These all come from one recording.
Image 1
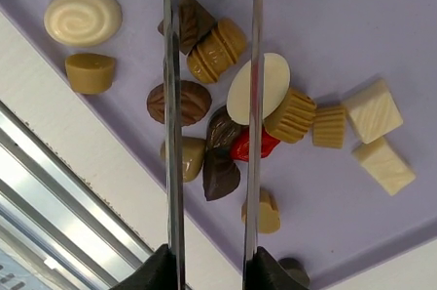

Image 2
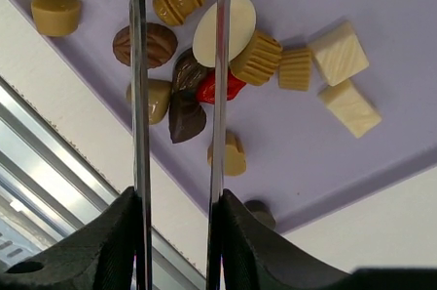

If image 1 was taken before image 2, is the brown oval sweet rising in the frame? yes
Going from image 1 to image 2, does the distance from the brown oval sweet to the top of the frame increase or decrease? decrease
